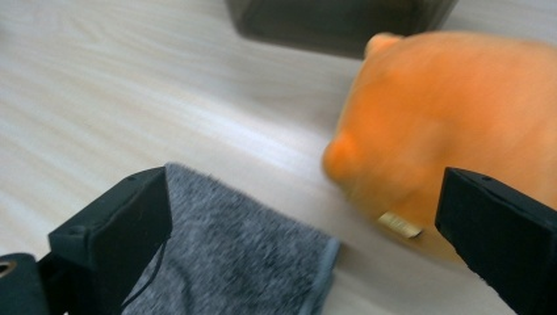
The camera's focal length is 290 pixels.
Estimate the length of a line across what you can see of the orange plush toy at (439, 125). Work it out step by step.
Real size: about 11.7 cm
Edges: (439, 32), (439, 256)
Size in the image = 256 - 32 = 224 px
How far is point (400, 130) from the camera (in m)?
0.136
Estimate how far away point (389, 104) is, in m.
0.142
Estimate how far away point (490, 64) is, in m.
0.124
